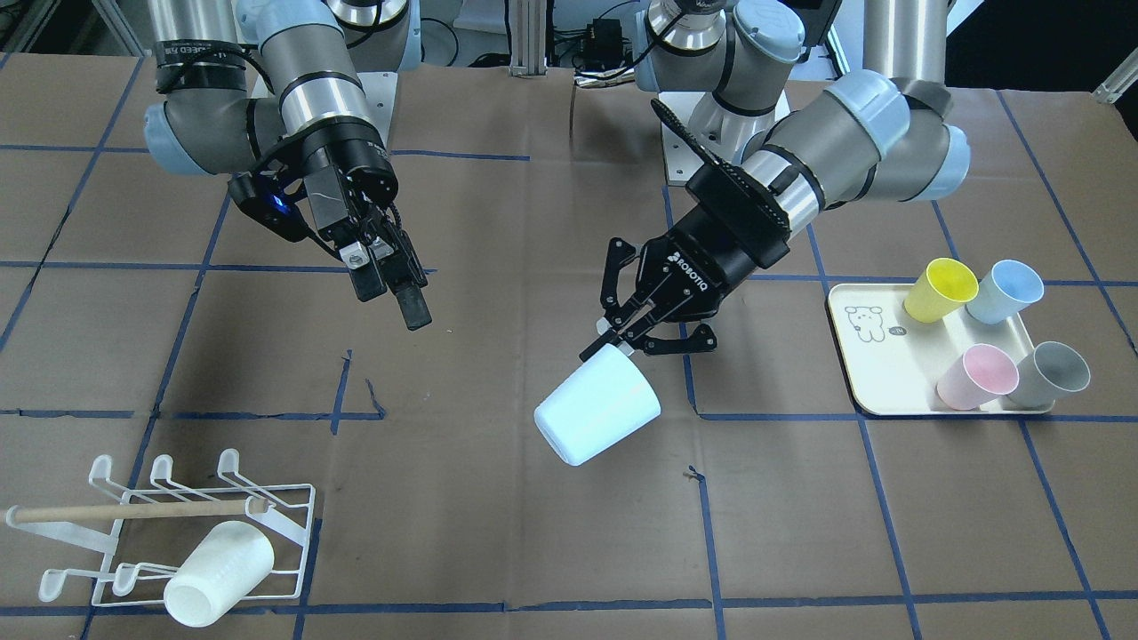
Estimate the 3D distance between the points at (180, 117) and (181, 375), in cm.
39.4
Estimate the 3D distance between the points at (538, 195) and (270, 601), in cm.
69.9
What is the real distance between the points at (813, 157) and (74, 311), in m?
1.011
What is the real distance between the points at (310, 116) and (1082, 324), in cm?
113.7
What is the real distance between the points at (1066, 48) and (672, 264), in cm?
220.8
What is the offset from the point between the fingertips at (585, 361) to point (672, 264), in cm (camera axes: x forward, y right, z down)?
-0.7, 7.3, -8.1
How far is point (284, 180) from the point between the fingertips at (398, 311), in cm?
16.7
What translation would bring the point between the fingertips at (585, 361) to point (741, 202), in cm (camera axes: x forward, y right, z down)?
-8.4, 10.9, -11.8
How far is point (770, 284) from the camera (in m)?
0.987
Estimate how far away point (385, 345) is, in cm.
90.0
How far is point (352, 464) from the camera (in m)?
0.807
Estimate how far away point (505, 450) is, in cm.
82.9
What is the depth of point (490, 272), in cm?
96.3
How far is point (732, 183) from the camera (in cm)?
44.2
